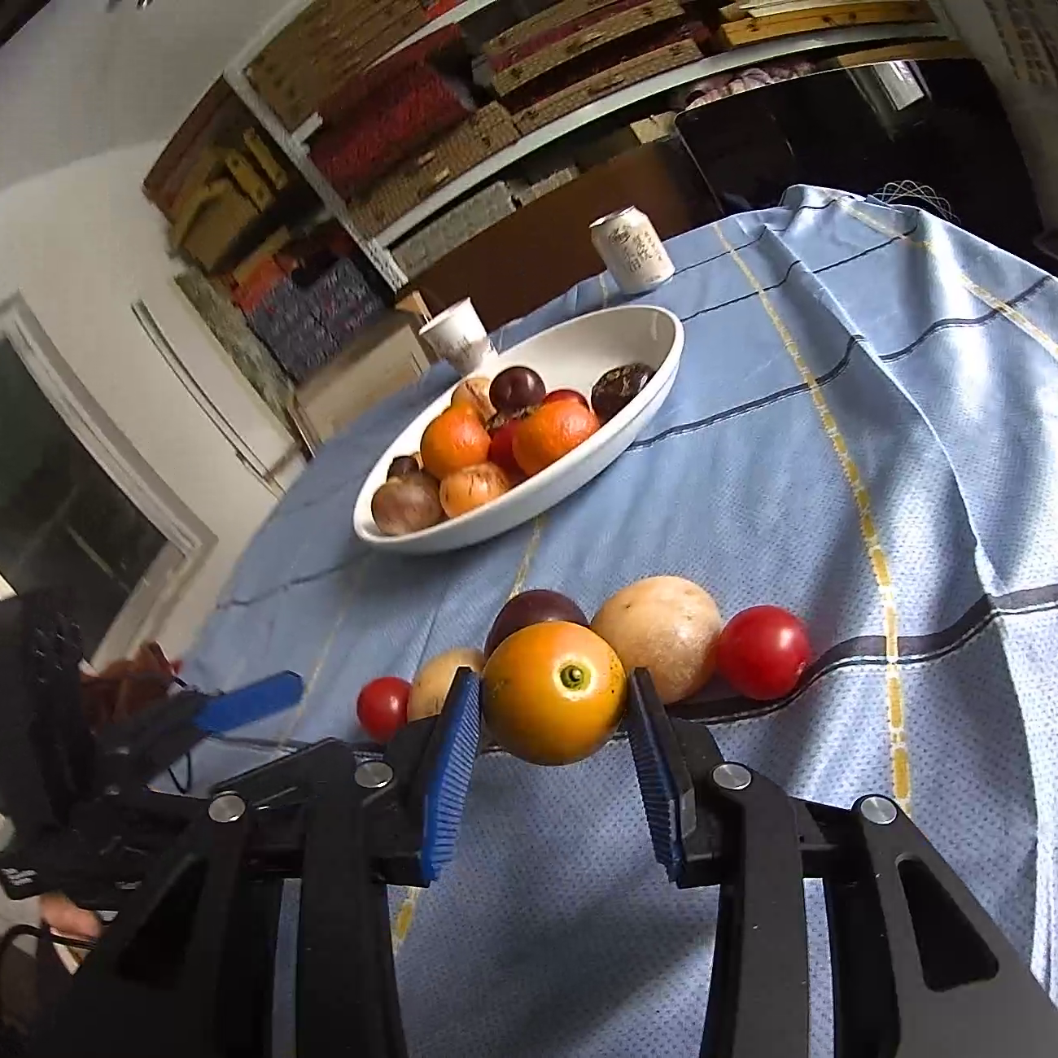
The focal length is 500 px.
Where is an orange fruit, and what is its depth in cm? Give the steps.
Location: (553, 681)
Edge pixels: (553, 621), (553, 764)
Size in the image = 764 - 621 = 143 px
Real size ~ 3.5 cm
Distance from the camera = focal length * real size / size in the image = 500 * 3.5 / 143 = 12.2 cm
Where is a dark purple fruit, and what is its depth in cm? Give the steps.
Location: (518, 387)
Edge pixels: (489, 398), (541, 379)
Size in the image = sqrt((541 - 489)**2 + (398 - 379)**2) = 55 px
Real size ~ 3.9 cm
Distance from the camera = focal length * real size / size in the image = 500 * 3.9 / 55 = 35.5 cm
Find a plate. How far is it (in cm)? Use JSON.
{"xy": [572, 354], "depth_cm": 39.1}
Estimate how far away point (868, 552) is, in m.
0.139
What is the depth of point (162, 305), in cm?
114.1
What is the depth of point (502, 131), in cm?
95.0
